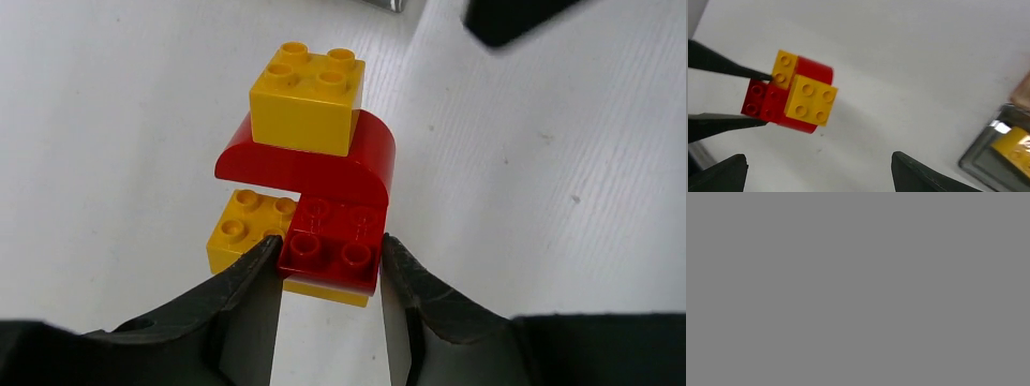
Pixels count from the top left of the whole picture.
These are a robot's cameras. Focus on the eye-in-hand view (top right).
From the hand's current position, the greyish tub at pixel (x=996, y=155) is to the right.
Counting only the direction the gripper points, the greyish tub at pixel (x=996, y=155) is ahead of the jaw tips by 8 centimeters.
